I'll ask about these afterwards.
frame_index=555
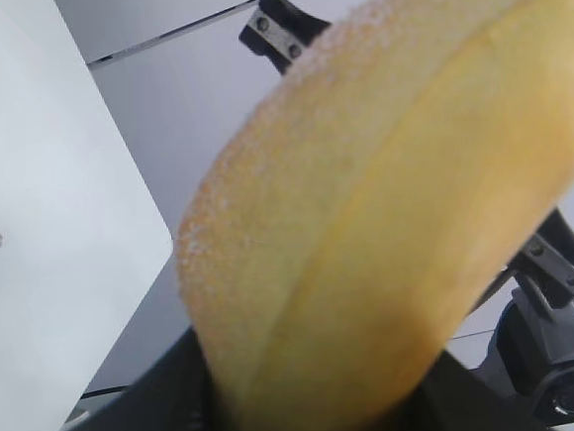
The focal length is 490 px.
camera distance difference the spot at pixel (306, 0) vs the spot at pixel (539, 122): 72.7cm
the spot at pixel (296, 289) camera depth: 6.5cm
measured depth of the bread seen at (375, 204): 6.2cm
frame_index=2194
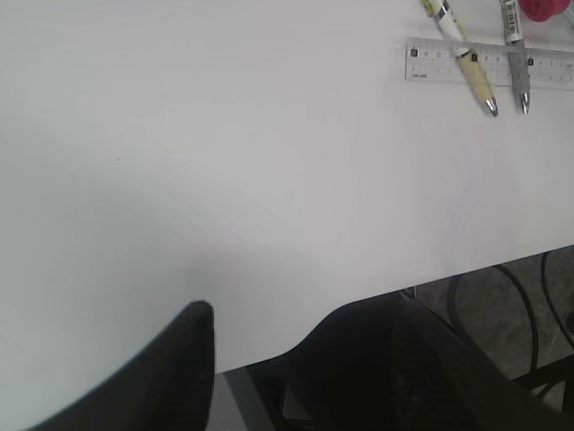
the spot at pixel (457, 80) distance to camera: 37.1cm
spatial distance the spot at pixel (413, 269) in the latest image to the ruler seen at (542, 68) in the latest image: 19.0cm
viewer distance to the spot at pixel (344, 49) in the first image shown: 6.9cm
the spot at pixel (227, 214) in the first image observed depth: 7.4cm
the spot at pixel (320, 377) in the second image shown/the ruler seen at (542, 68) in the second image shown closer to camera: The ruler seen at (542, 68) in the second image shown
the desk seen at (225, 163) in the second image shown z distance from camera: 32.5cm
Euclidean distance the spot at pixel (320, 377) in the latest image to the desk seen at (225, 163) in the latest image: 40.4cm
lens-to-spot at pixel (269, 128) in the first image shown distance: 7.2cm
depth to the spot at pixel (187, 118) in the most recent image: 31.4cm
